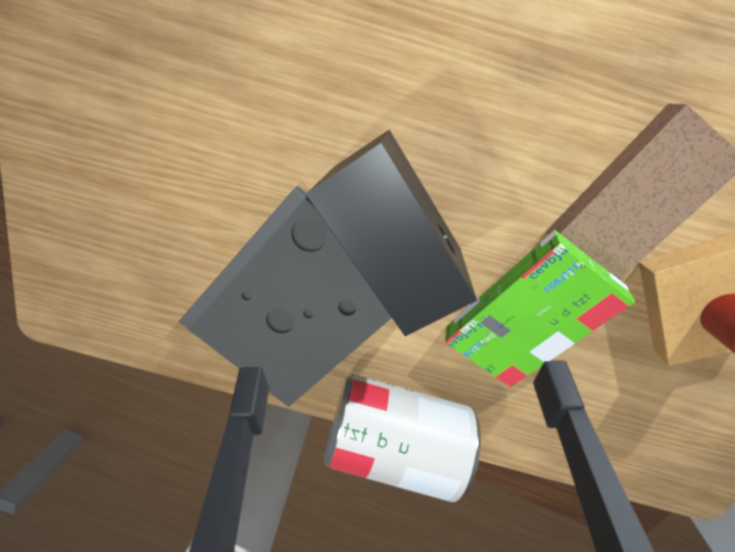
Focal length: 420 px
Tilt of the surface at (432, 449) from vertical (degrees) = 52
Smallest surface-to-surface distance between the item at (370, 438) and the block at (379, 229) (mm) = 83
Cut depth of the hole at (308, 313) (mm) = 3
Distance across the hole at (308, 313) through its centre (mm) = 8
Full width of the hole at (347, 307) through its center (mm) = 14
